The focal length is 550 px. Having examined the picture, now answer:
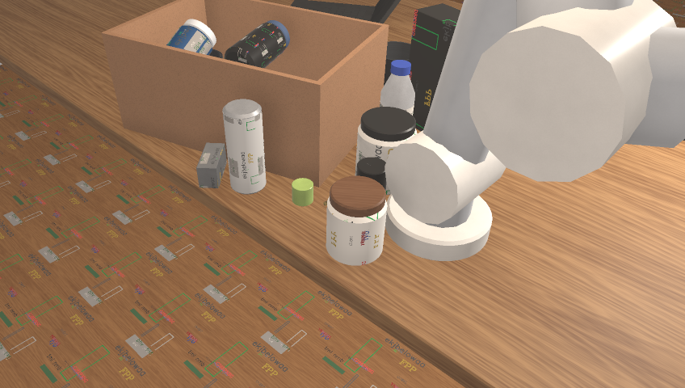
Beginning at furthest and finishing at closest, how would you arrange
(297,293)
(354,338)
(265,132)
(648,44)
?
(297,293) > (354,338) > (265,132) > (648,44)

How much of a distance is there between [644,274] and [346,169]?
44.3 cm

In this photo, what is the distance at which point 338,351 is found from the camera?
1.362 metres

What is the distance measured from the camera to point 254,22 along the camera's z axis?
3.344 ft

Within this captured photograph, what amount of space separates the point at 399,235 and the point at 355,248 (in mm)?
74

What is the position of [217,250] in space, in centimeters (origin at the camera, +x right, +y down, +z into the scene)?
(-37.4, 16.8, 163.7)

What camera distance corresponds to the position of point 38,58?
3.826ft

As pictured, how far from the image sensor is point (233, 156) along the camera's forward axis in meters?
0.771

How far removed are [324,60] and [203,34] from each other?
218 millimetres

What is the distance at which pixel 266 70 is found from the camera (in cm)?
75.9

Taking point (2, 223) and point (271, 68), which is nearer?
point (271, 68)

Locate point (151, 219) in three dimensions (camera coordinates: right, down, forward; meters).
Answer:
(-0.609, 0.081, 1.739)

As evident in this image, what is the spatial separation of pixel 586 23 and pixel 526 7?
67 millimetres

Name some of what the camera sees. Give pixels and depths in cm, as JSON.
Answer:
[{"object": "jar", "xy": [355, 220], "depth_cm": 65.0}, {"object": "box", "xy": [212, 165], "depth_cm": 80.4}, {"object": "can", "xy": [245, 145], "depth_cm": 75.6}]

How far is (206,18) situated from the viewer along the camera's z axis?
1.061m

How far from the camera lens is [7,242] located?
1630 mm

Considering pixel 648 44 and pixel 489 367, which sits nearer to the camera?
pixel 648 44

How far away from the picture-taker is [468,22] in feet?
1.812
